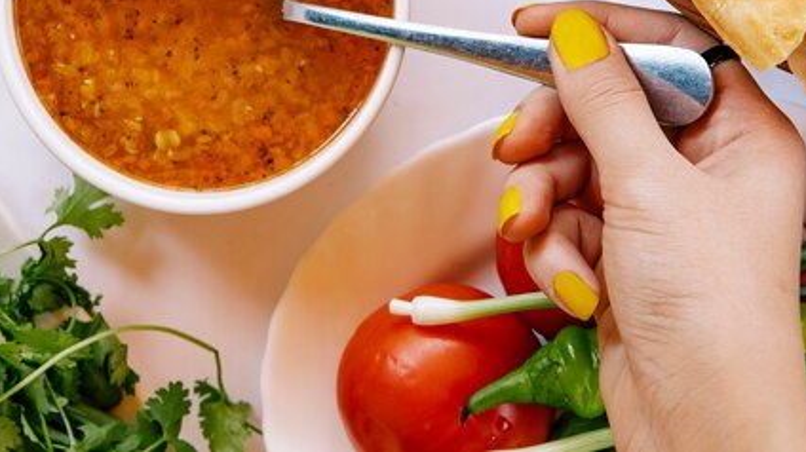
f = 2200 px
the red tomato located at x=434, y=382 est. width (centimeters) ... 6.9
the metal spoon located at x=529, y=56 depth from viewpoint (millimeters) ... 656
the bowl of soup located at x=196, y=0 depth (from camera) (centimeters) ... 70.6
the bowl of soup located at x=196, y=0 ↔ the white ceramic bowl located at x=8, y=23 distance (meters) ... 0.060
